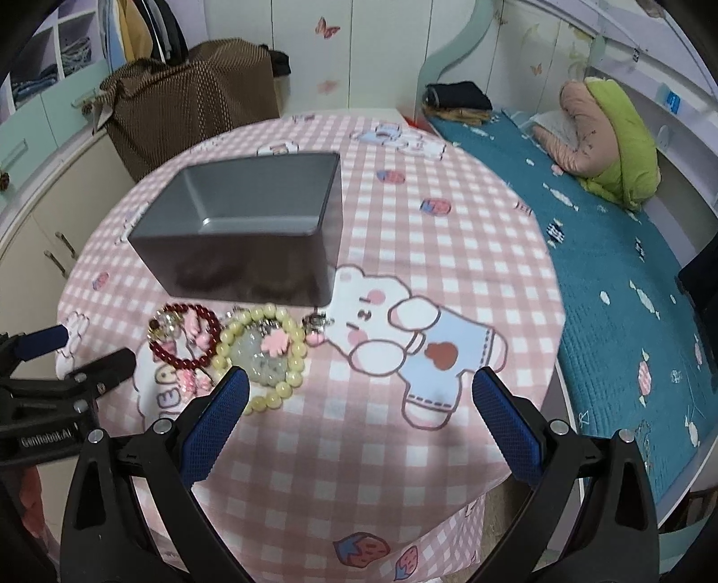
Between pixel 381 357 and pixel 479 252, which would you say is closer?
pixel 381 357

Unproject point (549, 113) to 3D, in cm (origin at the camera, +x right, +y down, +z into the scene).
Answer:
(97.0, -90.5, 94.2)

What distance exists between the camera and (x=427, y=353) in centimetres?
16.9

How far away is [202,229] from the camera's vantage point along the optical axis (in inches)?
9.29

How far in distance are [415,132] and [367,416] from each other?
0.39 metres

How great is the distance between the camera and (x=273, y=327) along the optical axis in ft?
0.58

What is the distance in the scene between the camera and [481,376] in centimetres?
10.0

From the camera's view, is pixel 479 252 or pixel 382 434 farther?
pixel 479 252

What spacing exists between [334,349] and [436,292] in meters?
0.08

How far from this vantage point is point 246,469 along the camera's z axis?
0.12 meters

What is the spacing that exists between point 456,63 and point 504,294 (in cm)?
153.8

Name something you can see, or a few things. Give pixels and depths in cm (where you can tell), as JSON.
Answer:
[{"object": "dark red bead bracelet", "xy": [186, 334]}, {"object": "small keyring charm", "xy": [316, 330]}, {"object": "brown bag", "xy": [188, 99], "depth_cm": 54.4}, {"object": "teal cover", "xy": [628, 278]}, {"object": "grey metal box", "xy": [251, 242], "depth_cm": 14.0}, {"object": "pale yellow bead bracelet", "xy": [264, 354]}]

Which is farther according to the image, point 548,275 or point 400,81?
point 400,81

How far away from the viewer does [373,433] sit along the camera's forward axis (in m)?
0.14

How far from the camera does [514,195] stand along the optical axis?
277mm

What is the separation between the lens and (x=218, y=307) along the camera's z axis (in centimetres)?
18.8

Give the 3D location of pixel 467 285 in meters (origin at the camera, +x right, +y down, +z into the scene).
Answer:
(0.083, -0.004, 0.201)

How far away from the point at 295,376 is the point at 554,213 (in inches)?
37.09
